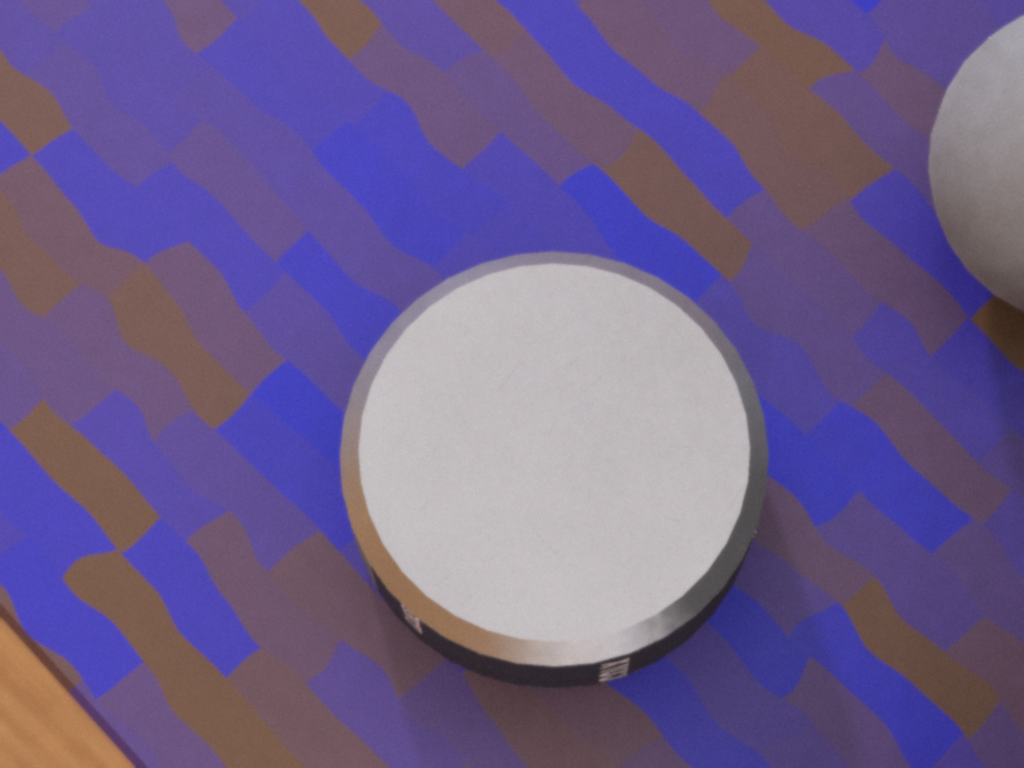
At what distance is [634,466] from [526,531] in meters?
0.025

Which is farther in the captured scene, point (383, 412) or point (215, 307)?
point (215, 307)

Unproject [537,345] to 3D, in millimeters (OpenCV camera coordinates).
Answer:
(5, -8, 487)

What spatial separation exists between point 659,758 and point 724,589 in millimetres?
40

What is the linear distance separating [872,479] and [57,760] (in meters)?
0.689

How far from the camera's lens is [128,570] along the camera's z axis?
0.511 metres

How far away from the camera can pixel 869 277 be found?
528mm

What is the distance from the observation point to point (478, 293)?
49.1cm

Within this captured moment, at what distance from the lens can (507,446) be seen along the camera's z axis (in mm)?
481

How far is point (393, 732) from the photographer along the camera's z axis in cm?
50.1

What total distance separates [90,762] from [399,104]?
2.134 feet

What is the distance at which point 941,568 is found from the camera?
0.509 meters

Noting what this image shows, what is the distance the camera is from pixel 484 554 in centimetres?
47.5

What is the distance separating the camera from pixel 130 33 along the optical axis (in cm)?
54.6

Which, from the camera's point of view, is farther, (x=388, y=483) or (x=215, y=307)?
(x=215, y=307)

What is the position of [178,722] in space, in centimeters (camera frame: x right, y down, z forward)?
(-6.8, 6.9, 50.2)

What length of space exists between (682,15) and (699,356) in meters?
0.097

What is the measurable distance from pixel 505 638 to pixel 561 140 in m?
0.123

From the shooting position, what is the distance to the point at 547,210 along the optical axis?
1.748 ft

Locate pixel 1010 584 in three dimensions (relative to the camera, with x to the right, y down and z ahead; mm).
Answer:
(104, 42, 508)
